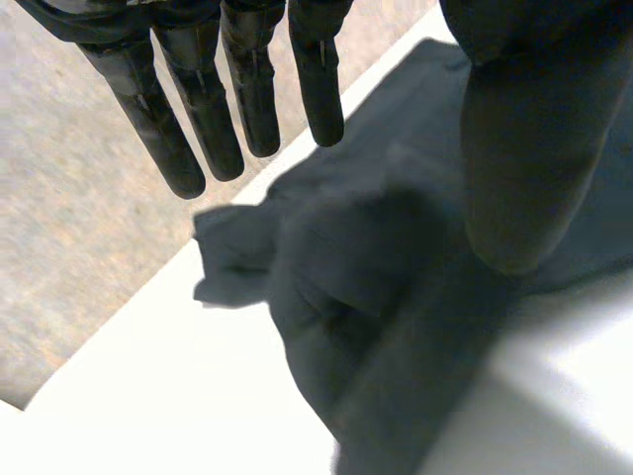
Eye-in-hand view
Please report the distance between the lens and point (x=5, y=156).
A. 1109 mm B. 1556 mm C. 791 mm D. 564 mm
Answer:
D
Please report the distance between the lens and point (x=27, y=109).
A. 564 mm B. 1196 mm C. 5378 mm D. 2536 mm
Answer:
A
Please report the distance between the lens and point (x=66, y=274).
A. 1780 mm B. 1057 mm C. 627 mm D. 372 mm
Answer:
C
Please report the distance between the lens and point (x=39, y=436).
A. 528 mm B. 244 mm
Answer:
A
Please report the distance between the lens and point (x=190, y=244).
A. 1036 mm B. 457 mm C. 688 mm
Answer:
C
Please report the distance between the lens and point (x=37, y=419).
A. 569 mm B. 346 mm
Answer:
A
